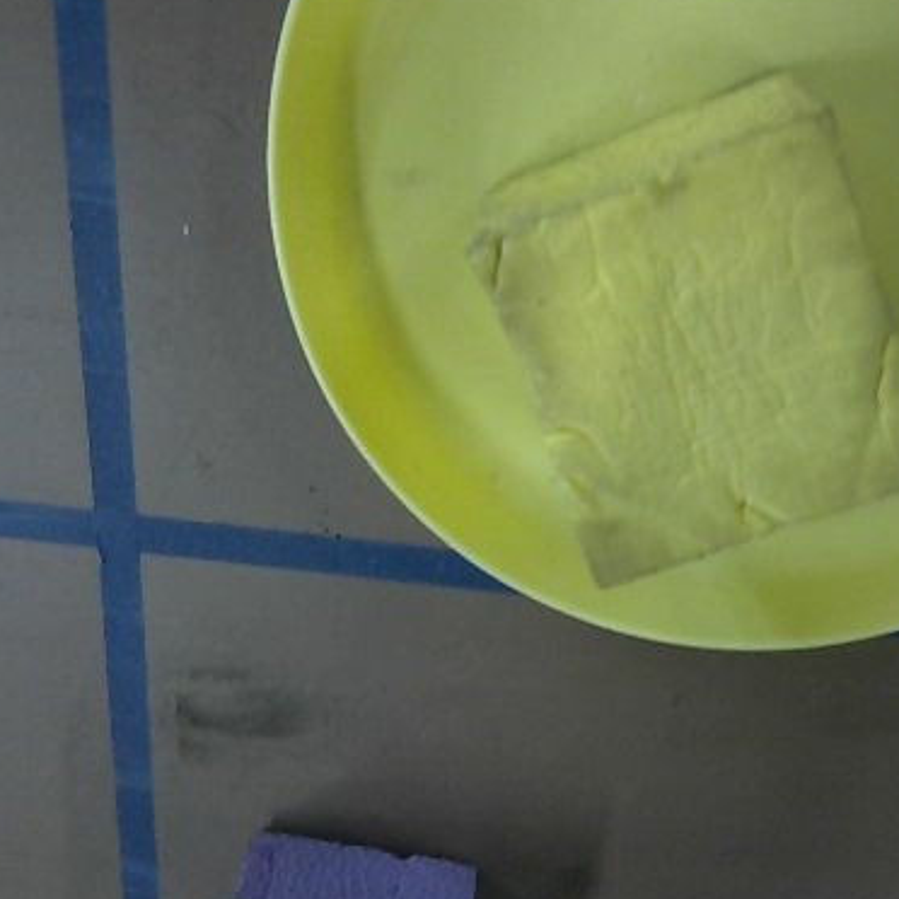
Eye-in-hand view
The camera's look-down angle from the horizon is 67°.
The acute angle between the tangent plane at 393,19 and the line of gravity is 69°.
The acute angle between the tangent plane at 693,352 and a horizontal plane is 2°.
